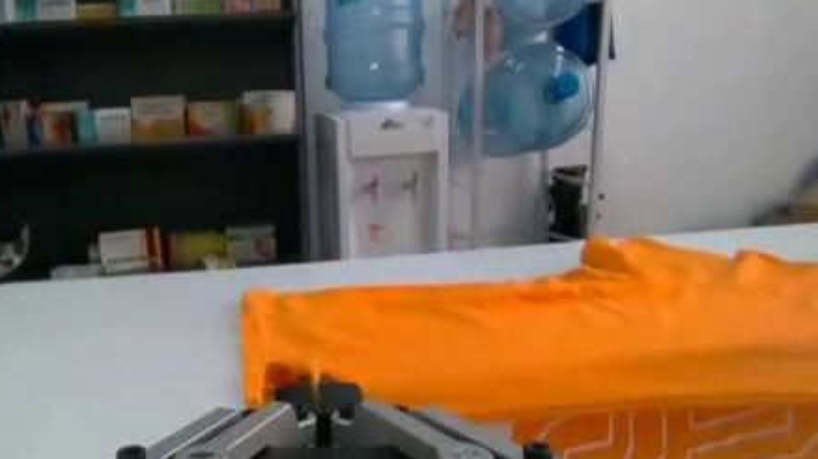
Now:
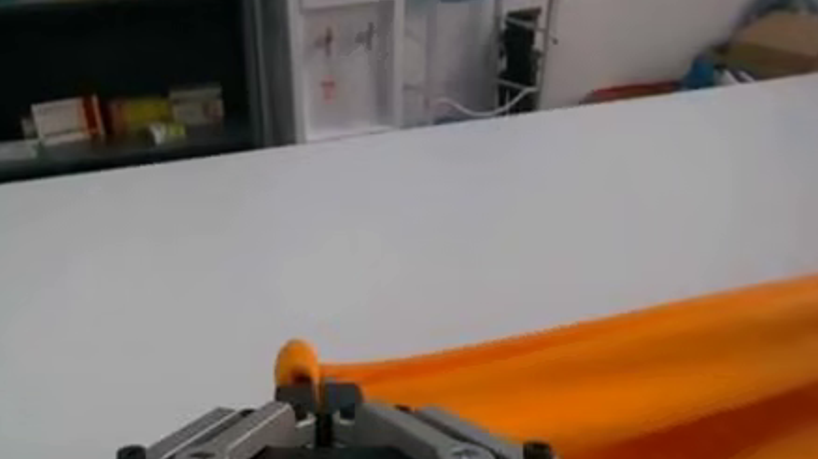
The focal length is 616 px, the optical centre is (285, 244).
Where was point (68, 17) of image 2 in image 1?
[141, 158]
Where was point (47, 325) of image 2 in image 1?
[48, 394]
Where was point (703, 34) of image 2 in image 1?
[761, 196]
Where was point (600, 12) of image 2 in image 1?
[649, 171]
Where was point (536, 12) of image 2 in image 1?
[582, 169]
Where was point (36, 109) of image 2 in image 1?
[103, 237]
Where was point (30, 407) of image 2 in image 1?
[14, 457]
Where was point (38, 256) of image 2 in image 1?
[57, 340]
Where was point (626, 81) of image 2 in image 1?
hidden
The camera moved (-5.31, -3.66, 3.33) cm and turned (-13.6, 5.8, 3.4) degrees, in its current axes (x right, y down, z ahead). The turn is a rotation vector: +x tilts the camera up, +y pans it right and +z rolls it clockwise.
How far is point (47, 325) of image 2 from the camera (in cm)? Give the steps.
Match in image 1: (48, 394)
Lens distortion: small
Without the rotation = (48, 394) rotated by (13.6, -5.8, -3.4) degrees = (-13, 264)
Shift in y = 264 − 325 = -61 px
Pixels from centre = 264 − 244 = 20 px
Depth = (focal length × move down − pixels from centre × move ahead) ÷ shift = (616 × (-3.66) − 20 × 3.33) ÷ (-61) = (-2254.56 − 66.6) ÷ (-61) = -2321.16 ÷ (-61) = 38.1 cm
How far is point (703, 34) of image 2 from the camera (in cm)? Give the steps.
Match in image 1: (761, 196)
Lens distortion: small
Without the rotation = (761, 196) rotated by (13.6, -5.8, -3.4) degrees = (682, 26)
Shift in x = 682 − 703 = -21 px
Pixels from centre = 682 − 285 = 397 px
Depth = (focal length × move right − pixels from centre × move ahead) ÷ shift = (616 × (-5.31) − 397 × 3.33) ÷ (-21) = (-3270.96 − 1322.01) ÷ (-21) = -4592.97 ÷ (-21) = 218.7 cm
